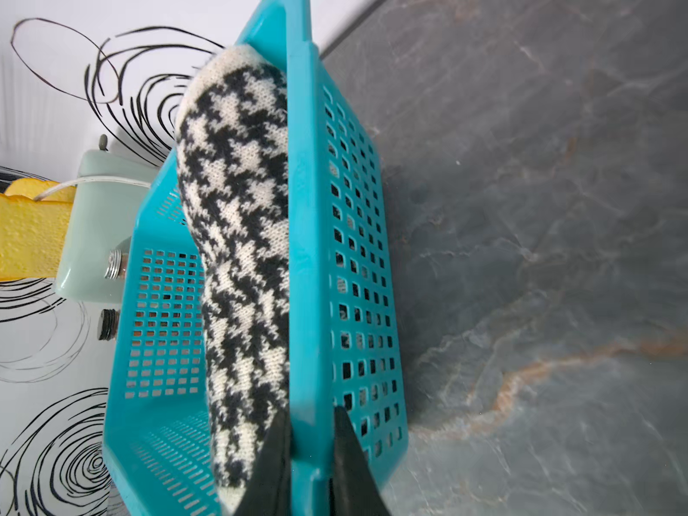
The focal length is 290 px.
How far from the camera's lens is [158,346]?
0.308 metres

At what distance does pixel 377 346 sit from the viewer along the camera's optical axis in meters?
0.154

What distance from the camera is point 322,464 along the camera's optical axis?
0.080 meters

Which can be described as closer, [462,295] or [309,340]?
[309,340]

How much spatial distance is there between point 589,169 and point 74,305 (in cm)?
90.0

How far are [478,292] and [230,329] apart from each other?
0.460 feet

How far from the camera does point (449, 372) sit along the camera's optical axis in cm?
17.5

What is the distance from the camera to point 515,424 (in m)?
0.152

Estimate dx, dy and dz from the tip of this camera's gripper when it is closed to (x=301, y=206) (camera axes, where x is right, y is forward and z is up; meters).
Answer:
(-0.005, 0.012, 0.068)

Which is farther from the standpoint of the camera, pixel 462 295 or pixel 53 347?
pixel 53 347

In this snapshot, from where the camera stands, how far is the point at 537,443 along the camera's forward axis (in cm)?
14.6

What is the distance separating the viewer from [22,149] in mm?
479

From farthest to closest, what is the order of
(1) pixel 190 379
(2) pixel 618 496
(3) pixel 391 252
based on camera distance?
(1) pixel 190 379, (3) pixel 391 252, (2) pixel 618 496

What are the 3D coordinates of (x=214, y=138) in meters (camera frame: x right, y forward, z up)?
(-0.076, 0.160, 0.065)

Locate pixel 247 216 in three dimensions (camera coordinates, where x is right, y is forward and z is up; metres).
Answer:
(-0.054, 0.154, 0.022)

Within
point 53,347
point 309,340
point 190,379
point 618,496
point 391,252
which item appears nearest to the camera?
point 309,340

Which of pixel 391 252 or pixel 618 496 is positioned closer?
pixel 618 496

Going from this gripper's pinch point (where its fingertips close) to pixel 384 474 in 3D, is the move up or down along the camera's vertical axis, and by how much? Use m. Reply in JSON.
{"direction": "down", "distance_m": 0.041}

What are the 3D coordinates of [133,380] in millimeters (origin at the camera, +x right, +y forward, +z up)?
(-225, 283, -122)

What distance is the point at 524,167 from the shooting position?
0.554 ft

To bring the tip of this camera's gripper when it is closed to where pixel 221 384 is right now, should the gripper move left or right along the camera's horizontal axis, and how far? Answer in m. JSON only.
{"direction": "left", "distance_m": 0.056}

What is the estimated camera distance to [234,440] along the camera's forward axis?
13.5cm

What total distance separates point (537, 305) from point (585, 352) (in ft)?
0.081

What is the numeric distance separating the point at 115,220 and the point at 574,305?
1.711 feet

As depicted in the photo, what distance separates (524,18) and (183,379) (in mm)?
411

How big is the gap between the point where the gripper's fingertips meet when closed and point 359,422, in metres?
0.033

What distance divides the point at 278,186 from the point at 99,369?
787mm
